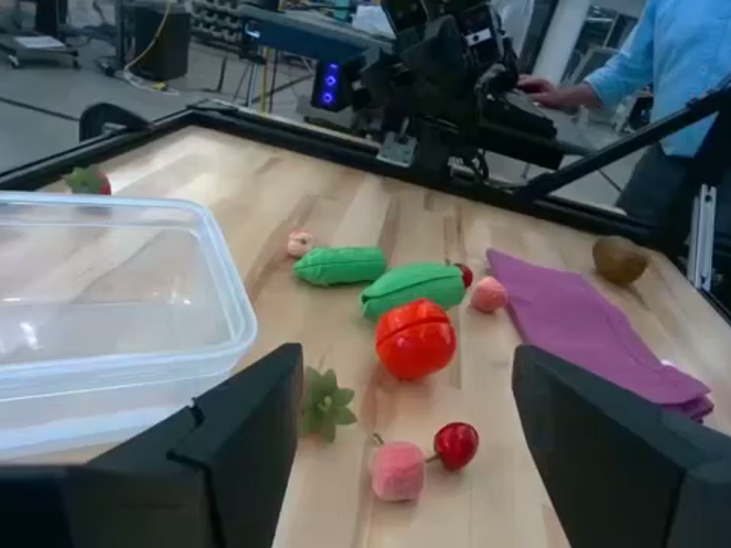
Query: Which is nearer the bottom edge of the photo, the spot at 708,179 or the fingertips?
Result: the fingertips
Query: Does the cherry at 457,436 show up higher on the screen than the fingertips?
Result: no
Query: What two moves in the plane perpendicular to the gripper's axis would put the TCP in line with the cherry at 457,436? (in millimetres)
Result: right: 38 mm, down: 113 mm
